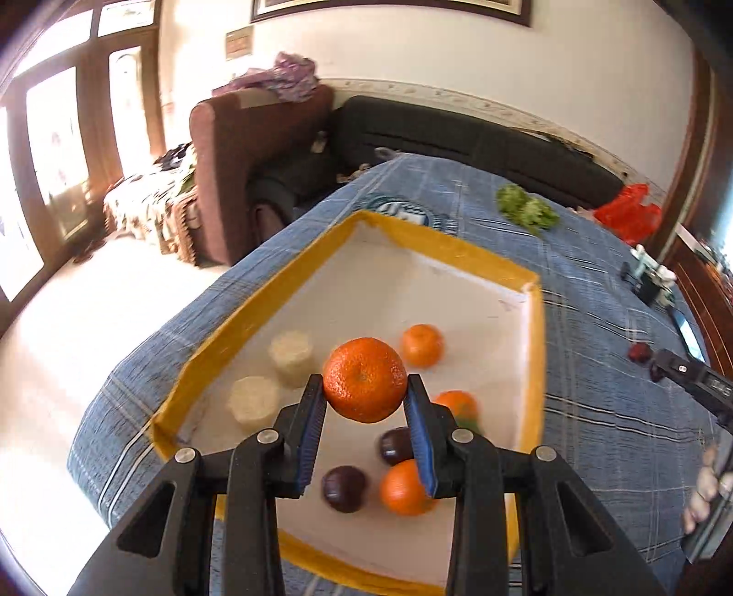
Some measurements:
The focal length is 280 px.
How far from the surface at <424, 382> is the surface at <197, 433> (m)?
0.179 m

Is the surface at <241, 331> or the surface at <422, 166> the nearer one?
The surface at <241, 331>

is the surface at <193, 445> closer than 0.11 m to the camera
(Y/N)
N

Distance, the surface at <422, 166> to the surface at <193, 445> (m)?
0.634 m

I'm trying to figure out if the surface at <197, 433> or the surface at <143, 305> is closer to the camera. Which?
The surface at <197, 433>

